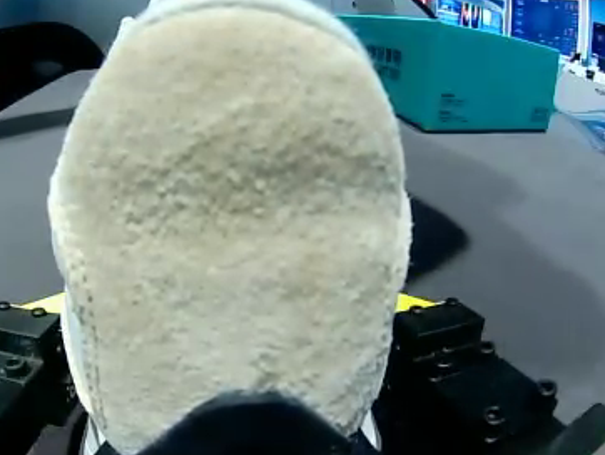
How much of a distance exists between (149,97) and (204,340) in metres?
0.040

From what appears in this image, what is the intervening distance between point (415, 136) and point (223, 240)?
1.307 ft

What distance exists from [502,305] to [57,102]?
0.619 meters

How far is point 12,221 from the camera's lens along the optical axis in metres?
0.182

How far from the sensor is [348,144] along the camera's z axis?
0.058 metres

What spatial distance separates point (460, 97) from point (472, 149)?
0.254 ft

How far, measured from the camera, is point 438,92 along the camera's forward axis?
397mm

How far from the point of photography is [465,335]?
81 mm

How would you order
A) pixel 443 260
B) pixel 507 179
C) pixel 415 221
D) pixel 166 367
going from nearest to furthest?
1. pixel 166 367
2. pixel 443 260
3. pixel 415 221
4. pixel 507 179

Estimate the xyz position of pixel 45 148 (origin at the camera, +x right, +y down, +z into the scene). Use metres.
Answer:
(-0.263, -0.074, 0.289)

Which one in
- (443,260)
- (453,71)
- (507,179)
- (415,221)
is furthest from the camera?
(453,71)

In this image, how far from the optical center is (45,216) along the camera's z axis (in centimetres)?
19.5

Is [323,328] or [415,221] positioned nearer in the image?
[323,328]

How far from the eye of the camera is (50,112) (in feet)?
1.301

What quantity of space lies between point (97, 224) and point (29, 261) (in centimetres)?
16.0

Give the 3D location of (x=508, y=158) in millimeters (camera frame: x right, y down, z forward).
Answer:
(251, -67, 368)

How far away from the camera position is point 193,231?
0.173 ft

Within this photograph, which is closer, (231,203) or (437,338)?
(231,203)

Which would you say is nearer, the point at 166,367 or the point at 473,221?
the point at 166,367

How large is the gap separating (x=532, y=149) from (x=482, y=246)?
29.6cm

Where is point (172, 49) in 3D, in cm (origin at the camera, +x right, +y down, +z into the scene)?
(-1.9, -2.7, 4.7)

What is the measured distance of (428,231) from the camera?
9.05 inches

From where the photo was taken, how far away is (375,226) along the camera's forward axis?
0.208ft
